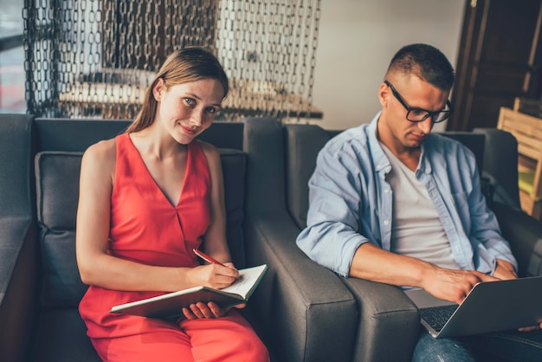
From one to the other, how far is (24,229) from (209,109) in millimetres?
662

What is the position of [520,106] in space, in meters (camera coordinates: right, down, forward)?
(1.49, -0.45, 3.16)

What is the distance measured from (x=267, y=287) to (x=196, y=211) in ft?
1.06

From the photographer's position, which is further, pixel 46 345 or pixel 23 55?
pixel 23 55

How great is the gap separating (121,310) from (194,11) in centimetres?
137

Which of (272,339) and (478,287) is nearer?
(478,287)

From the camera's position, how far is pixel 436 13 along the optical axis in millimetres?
4547

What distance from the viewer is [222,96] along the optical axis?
1.52 m

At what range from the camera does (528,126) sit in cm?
303

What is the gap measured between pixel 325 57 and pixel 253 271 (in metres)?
3.28

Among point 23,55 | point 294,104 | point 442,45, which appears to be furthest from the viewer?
point 442,45

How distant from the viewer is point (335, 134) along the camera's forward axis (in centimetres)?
205

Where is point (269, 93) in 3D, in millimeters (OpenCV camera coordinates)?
(-6, -389, 2342)

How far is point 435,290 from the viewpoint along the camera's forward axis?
1454mm

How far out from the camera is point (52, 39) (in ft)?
6.45

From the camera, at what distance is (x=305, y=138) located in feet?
6.44

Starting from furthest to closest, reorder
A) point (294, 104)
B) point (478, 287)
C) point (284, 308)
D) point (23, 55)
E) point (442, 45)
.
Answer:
1. point (442, 45)
2. point (294, 104)
3. point (23, 55)
4. point (284, 308)
5. point (478, 287)

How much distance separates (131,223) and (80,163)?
0.34 metres

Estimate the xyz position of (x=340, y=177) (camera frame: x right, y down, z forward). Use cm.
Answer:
(22, -1, 170)

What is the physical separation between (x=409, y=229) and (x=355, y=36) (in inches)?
117

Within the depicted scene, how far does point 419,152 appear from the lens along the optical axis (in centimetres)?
186

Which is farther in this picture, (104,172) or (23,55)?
(23,55)

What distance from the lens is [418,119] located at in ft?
5.51
